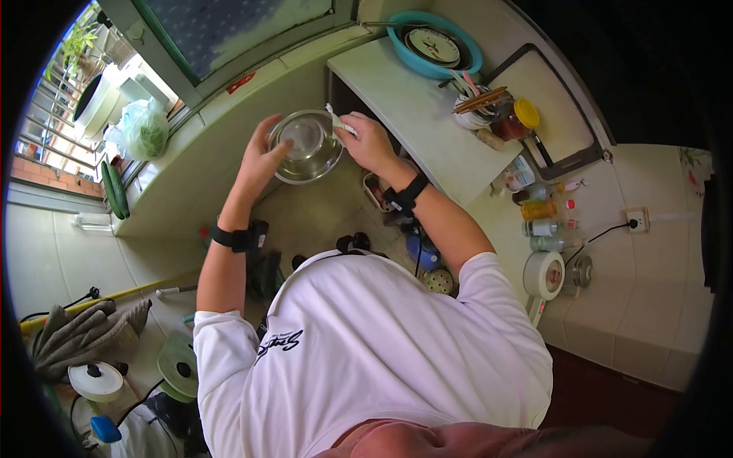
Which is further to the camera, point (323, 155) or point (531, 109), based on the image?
point (531, 109)

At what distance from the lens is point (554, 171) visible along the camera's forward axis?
604 mm

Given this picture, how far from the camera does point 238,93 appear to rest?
1.719ft

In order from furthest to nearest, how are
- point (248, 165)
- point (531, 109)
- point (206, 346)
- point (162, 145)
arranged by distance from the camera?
1. point (531, 109)
2. point (162, 145)
3. point (248, 165)
4. point (206, 346)

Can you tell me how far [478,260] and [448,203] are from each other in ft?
0.353

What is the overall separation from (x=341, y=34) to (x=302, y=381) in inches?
35.29

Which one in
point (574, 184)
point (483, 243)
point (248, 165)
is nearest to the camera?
point (248, 165)

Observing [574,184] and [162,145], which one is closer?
[162,145]

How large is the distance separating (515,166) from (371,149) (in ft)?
2.000

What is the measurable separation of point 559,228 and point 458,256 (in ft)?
2.088

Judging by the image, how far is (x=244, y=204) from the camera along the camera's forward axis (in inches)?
12.79

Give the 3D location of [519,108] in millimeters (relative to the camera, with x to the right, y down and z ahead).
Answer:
(448, -357, 485)

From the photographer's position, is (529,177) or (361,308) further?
(529,177)

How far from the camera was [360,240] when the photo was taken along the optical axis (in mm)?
1367

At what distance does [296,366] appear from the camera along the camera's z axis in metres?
0.225

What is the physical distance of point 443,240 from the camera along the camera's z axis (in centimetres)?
38.4

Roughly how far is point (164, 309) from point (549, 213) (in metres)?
1.377

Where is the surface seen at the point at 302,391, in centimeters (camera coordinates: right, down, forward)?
(-6.2, 16.5, 19.7)

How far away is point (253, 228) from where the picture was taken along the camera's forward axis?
0.371 metres

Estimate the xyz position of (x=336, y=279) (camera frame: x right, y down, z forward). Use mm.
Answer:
(-42, 75, 377)

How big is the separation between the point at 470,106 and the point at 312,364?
0.648 meters

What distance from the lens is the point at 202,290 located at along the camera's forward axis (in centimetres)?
29.9

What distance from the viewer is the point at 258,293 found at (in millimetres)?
1226
